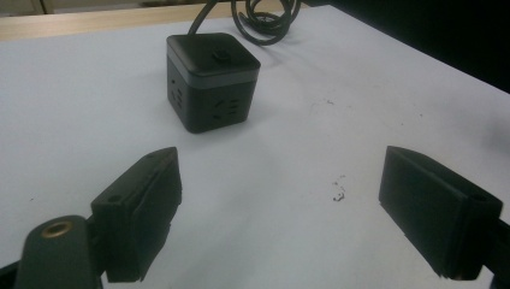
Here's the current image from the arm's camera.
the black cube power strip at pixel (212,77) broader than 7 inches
Nope.
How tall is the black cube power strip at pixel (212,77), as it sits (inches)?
2.4
